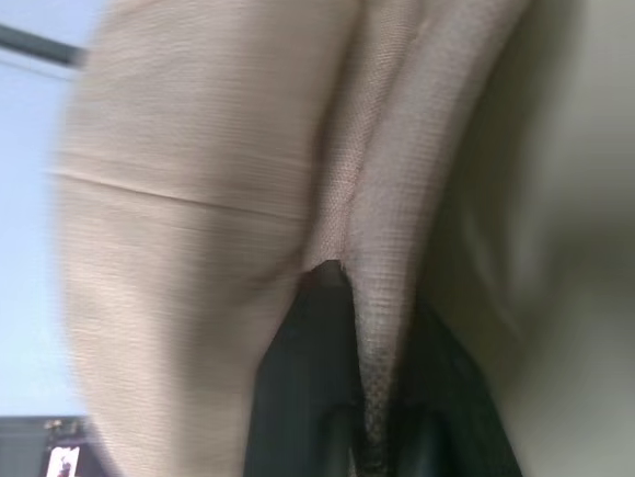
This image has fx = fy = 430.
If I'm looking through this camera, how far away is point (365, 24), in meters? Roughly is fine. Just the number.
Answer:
0.10
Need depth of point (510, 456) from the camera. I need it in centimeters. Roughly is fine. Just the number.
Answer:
6
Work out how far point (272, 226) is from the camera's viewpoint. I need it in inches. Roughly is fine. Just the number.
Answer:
4
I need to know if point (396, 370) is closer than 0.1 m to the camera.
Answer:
Yes.
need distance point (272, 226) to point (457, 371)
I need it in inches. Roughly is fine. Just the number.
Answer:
2
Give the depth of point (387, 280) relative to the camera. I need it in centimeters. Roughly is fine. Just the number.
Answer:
7
